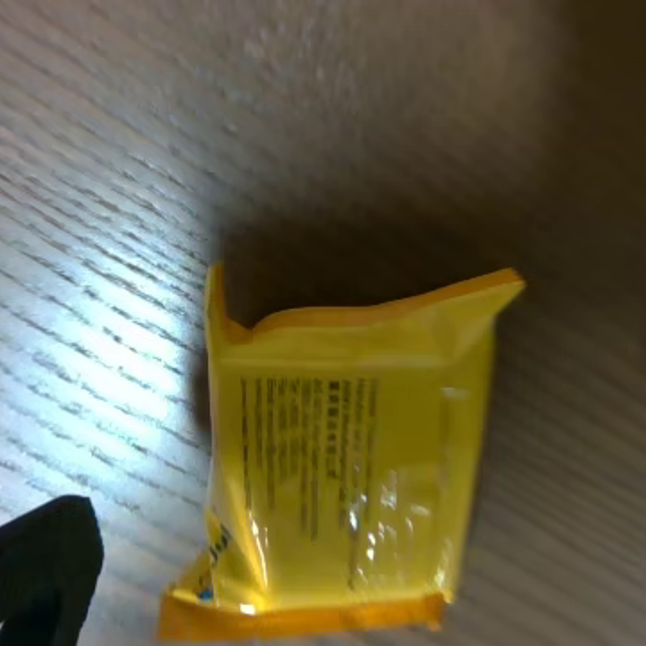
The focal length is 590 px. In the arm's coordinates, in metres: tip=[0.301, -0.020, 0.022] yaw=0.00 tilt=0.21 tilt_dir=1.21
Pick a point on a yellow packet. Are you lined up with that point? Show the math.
Yellow packet: pixel (350, 384)
Spot straight below the gripper: (363, 505)
Error right in the picture ≈ -0.002 m
Error up in the picture ≈ 0.023 m
Picture right, in the arm's axes = (cos(yaw), sin(yaw)) = (cos(0.00), sin(0.00)) = (1.000, 0.000)
Picture up, in the arm's axes = (-sin(yaw), cos(yaw)) = (0.000, 1.000)
Move = error right × picture right + error up × picture up = -0.002 × (1.000, 0.000) + 0.023 × (0.000, 1.000) = (-0.002, 0.023) m
New position = tip + move = (0.301, -0.020) + (-0.002, 0.023) = (0.299, 0.003) m
Length of the move = √((-0.002)² + 0.023²) = 0.023 m
Lined up (within 0.02 m)? 0.023 ≥ 0.02, so no
